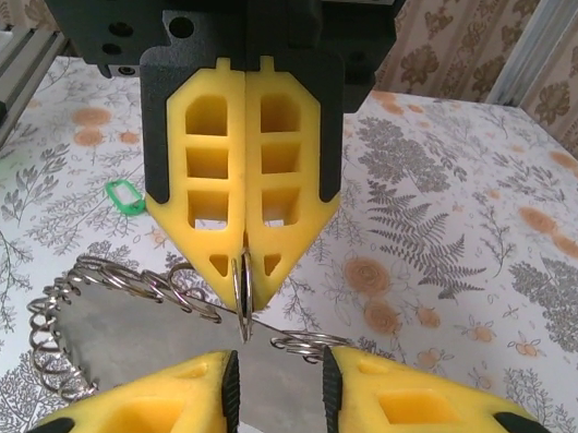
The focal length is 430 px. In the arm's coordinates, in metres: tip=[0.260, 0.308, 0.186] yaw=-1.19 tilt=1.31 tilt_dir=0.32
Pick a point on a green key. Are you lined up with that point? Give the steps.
Green key: pixel (124, 194)
Going straight down, the gripper lands: below the image
Gap right in the image ≈ -0.100 m
Gap up in the image ≈ 0.247 m
Image right, in the arm's axes = (cos(yaw), sin(yaw)) = (cos(-1.19), sin(-1.19)) = (0.372, -0.928)
Image up, in the arm's axes = (-sin(yaw), cos(yaw)) = (0.928, 0.372)
Move = gap right · image right + gap up · image up = -0.100 · (0.372, -0.928) + 0.247 · (0.928, 0.372) = (0.192, 0.185) m
Target = tip + move = (0.260, 0.308) + (0.192, 0.185) = (0.452, 0.493) m
Distance to move = √(0.192² + 0.185²) = 0.267 m
Lined up (within 0.02 m)? 0.267 ≥ 0.02, so no
